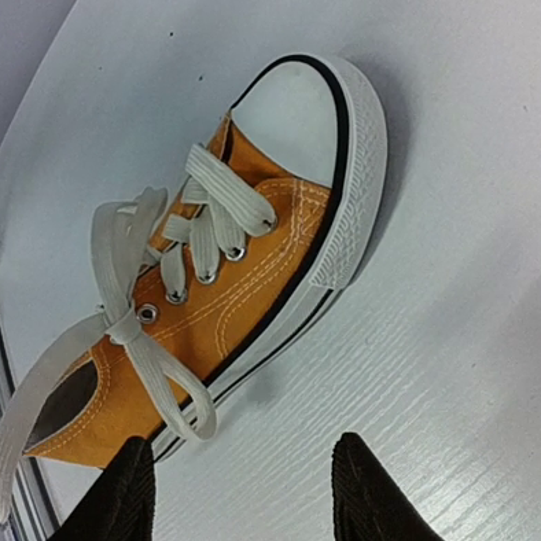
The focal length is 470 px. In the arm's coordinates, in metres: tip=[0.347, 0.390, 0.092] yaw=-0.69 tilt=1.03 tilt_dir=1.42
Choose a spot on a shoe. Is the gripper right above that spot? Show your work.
Shoe: at (258, 242)
Spot straight below the gripper: (410, 416)
Offset right in the image ~ -0.040 m
Offset up in the image ~ 0.068 m
Image right, in the arm's axes = (cos(yaw), sin(yaw)) = (cos(-0.69), sin(-0.69)) = (0.771, -0.637)
Image up, in the arm's axes = (-sin(yaw), cos(yaw)) = (0.637, 0.771)
Move = offset right * image right + offset up * image up = -0.040 * (0.771, -0.637) + 0.068 * (0.637, 0.771) = (0.012, 0.078) m
Target = tip + move = (0.347, 0.390) + (0.012, 0.078) = (0.359, 0.468) m
Length of the move = sqrt(0.012**2 + 0.078**2) = 0.079 m
Lined up (within 0.02 m)? 0.079 >= 0.02, so no
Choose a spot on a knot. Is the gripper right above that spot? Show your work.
Knot: at (124, 331)
Spot straight below the gripper: (410, 416)
Offset right in the image ~ -0.089 m
Offset up in the image ~ 0.036 m
Image right, in the arm's axes = (cos(yaw), sin(yaw)) = (cos(-0.69), sin(-0.69)) = (0.771, -0.637)
Image up, in the arm's axes = (-sin(yaw), cos(yaw)) = (0.637, 0.771)
Move = offset right * image right + offset up * image up = -0.089 * (0.771, -0.637) + 0.036 * (0.637, 0.771) = (-0.046, 0.084) m
Target = tip + move = (0.347, 0.390) + (-0.046, 0.084) = (0.301, 0.474) m
Length of the move = sqrt((-0.046)**2 + 0.084**2) = 0.096 m
Lined up (within 0.02 m)? 0.096 >= 0.02, so no
